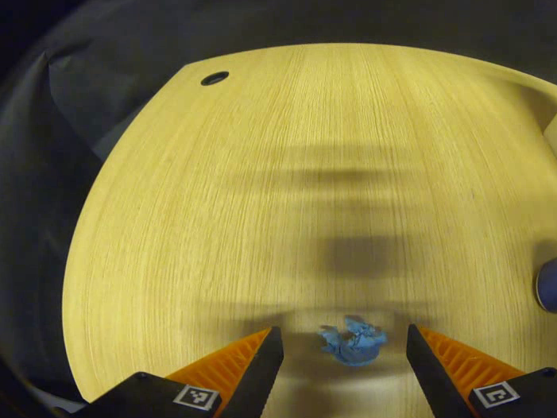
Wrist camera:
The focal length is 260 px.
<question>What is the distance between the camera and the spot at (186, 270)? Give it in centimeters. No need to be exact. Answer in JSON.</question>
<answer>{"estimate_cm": 20}</answer>
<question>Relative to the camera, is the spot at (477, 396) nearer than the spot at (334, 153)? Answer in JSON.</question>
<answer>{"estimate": true}</answer>
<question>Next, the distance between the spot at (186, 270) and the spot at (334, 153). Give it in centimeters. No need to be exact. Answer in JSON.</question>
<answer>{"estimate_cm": 18}</answer>
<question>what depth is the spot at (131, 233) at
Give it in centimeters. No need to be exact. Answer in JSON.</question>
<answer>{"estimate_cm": 24}</answer>
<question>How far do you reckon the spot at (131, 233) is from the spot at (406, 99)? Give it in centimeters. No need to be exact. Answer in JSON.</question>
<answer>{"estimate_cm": 36}</answer>
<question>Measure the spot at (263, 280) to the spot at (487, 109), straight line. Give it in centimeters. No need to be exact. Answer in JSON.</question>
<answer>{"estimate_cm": 37}</answer>
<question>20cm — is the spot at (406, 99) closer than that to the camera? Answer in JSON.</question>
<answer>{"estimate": false}</answer>
